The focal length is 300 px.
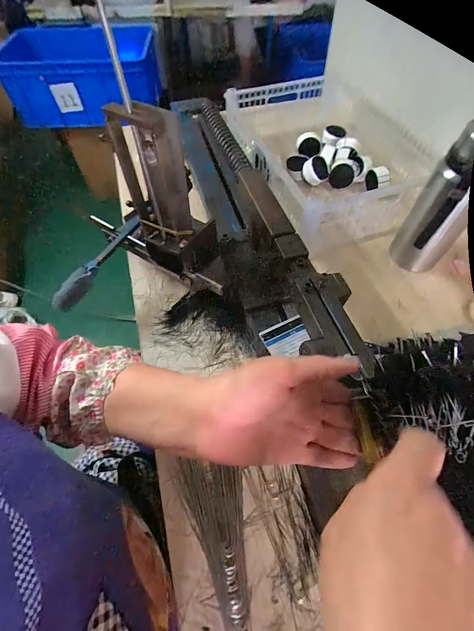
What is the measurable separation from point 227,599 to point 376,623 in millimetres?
245

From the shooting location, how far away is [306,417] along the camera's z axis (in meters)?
0.232

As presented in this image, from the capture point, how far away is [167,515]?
13.27 inches

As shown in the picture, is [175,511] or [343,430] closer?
[343,430]

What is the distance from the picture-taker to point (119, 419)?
245 millimetres

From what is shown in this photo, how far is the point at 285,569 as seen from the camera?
0.312 meters

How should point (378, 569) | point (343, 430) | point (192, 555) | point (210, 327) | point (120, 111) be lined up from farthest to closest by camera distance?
point (210, 327) > point (192, 555) > point (120, 111) > point (343, 430) > point (378, 569)

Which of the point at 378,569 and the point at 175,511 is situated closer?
the point at 378,569

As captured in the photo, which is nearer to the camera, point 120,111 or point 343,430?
point 343,430

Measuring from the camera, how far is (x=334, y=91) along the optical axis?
2.258ft

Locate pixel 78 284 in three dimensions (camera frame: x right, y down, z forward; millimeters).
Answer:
(-216, -43, 410)

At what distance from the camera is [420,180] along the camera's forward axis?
18.48 inches

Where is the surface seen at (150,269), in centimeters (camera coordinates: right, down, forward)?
(-14.8, -7.9, 51.9)

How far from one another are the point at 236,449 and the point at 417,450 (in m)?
0.113

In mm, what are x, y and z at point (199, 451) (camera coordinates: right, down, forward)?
(-26, 96, 214)

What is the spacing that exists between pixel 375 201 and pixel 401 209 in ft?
0.268

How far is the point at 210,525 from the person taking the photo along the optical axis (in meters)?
0.329

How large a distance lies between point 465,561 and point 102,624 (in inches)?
7.51

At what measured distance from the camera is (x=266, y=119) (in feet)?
2.372

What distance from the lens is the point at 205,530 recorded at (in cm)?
32.7

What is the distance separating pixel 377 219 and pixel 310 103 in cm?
41.5

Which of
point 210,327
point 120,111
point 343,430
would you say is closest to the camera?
point 343,430

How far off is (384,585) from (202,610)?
264mm
